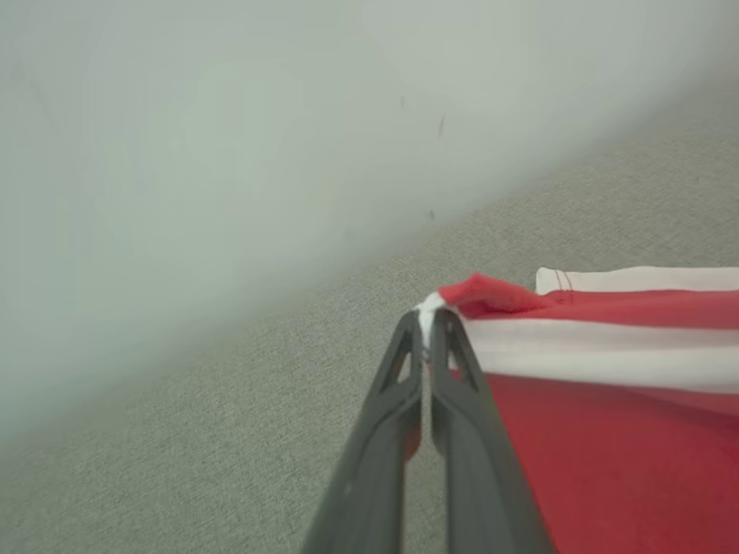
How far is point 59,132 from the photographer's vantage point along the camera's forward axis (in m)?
0.317

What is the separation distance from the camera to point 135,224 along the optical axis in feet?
1.199

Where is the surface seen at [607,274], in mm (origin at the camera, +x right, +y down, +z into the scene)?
(130, -2, 229)

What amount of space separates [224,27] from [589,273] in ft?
0.949

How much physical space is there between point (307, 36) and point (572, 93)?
29.5cm

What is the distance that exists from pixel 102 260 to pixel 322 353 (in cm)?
22.3

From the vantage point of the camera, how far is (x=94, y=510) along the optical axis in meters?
0.217

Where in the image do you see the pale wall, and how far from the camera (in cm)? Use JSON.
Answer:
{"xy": [108, 146], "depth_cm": 33.2}

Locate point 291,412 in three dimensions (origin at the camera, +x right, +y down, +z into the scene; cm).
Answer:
(-3.8, 6.9, 22.5)

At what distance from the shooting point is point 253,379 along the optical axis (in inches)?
9.90

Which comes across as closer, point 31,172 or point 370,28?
point 31,172

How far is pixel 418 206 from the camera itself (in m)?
0.466

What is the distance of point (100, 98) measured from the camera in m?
0.317

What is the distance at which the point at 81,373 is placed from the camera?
408 mm

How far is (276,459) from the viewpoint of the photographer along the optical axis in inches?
8.14

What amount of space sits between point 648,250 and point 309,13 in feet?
0.934

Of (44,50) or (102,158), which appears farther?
(102,158)

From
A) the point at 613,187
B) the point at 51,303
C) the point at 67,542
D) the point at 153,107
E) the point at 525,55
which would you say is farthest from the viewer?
the point at 525,55
